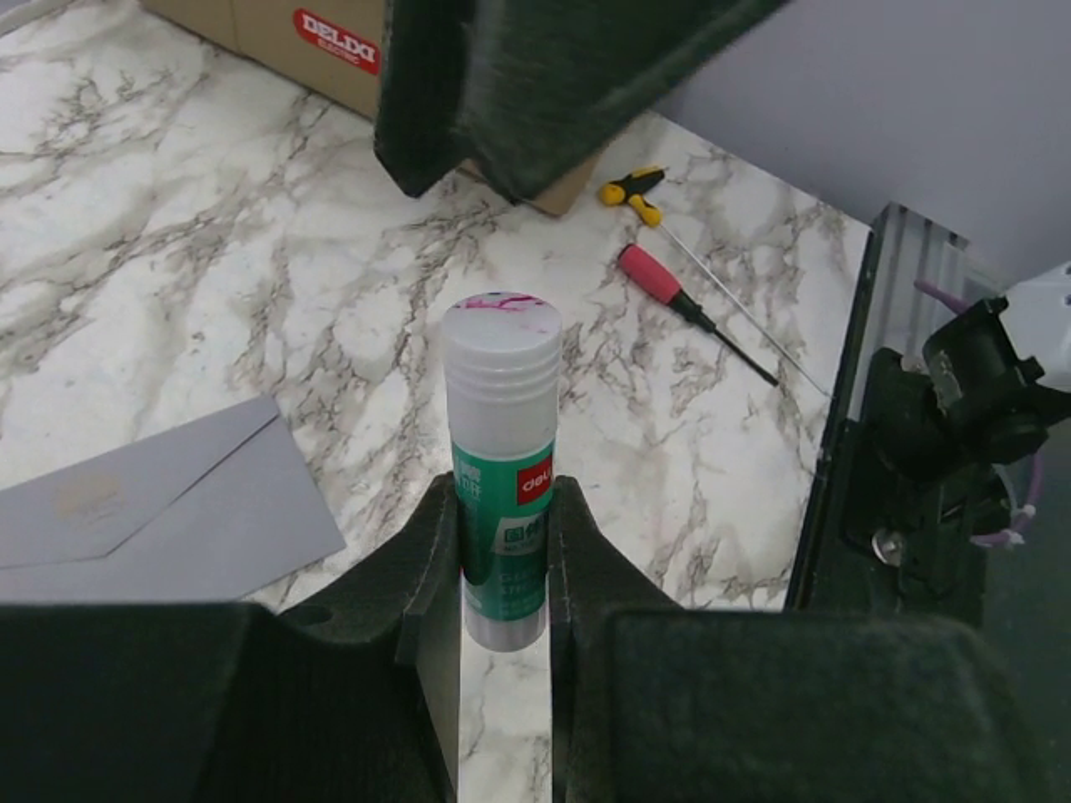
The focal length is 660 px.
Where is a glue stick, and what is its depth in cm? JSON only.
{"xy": [499, 335], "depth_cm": 10.2}
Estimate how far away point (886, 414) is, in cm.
50.3
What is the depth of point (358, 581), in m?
0.086
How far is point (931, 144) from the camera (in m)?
0.620
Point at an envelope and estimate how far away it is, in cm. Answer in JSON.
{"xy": [203, 511], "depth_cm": 36.5}
